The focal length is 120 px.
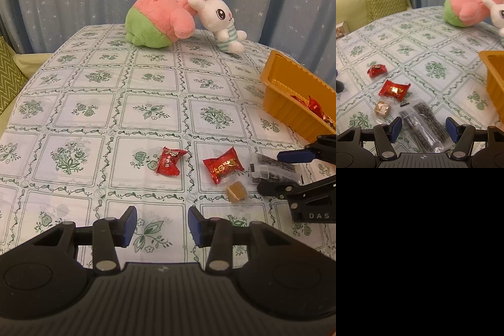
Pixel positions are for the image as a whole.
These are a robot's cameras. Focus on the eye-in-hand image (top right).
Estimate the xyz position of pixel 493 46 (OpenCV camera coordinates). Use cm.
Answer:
(22.7, -12.0, 31.4)

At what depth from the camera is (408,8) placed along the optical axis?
1.07 metres

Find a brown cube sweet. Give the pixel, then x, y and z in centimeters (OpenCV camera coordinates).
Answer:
(382, 109), at (-5.5, 3.6, 17.0)

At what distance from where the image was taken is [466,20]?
0.29 m

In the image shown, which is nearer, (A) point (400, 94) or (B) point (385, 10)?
(A) point (400, 94)

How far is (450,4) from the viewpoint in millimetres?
325

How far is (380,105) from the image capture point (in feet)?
0.57

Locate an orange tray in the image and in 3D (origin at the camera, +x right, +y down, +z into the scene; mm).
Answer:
[498,82], at (101, -4, 133)

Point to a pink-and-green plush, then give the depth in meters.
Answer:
(462,12), 0.281 meters

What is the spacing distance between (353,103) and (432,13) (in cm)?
48.4

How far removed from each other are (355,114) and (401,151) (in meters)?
0.10

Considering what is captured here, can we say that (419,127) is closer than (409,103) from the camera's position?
Yes

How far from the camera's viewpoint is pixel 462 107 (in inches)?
7.22

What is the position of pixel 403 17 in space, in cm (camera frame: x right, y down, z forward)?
(-6.8, -26.2, 42.7)

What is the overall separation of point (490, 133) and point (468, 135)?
1.8cm

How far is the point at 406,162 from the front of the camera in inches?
1.97

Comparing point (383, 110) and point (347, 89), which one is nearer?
point (383, 110)

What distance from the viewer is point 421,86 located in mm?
213

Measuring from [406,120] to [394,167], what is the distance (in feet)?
0.34

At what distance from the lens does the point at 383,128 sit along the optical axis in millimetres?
89
